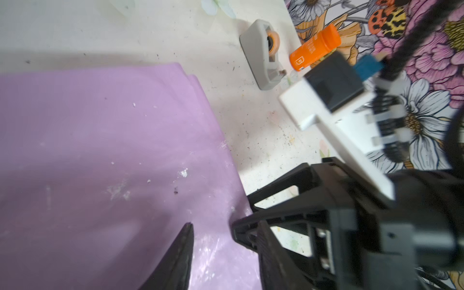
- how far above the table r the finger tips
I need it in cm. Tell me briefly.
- The tool tip's height over the table is 11.2 cm.
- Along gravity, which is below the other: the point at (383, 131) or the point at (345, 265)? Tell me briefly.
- The one that's lower is the point at (345, 265).
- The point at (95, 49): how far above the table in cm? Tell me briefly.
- Measured up from the table, the point at (95, 49) is at 0.0 cm.
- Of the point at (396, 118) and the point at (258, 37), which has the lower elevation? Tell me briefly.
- Of the point at (396, 118) and the point at (258, 37), the point at (258, 37) is lower.
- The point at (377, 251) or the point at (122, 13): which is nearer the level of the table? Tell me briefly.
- Of the point at (377, 251) and the point at (122, 13), the point at (122, 13) is lower.
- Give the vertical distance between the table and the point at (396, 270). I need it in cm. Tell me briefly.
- Measured up from the table, the point at (396, 270) is at 16.7 cm.
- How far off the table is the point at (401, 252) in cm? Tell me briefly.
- Relative to the table, the height of the point at (401, 252) is 17.1 cm.
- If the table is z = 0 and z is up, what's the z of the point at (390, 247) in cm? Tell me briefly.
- The point at (390, 247) is 16.9 cm above the table.
